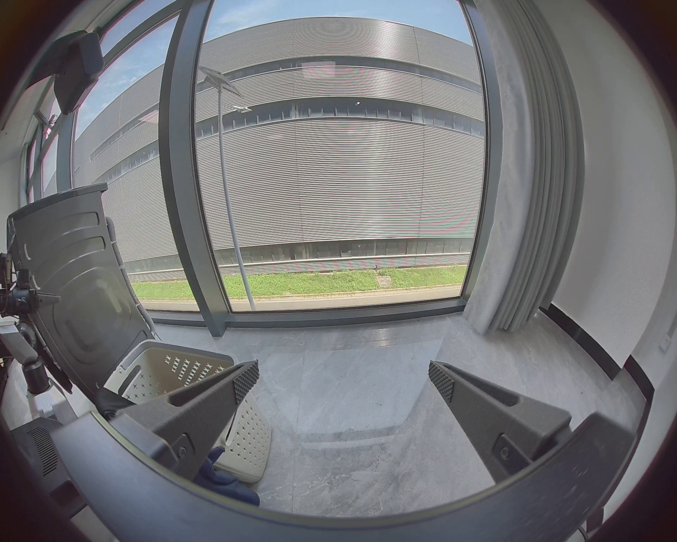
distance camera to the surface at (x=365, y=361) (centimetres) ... 73.6
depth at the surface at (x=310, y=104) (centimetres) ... 58.6
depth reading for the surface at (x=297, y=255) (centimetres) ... 88.1
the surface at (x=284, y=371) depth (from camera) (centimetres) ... 69.5
